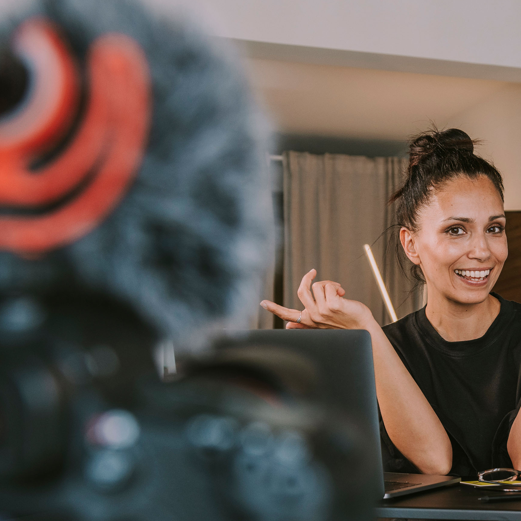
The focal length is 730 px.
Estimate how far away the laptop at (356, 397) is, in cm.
91.4
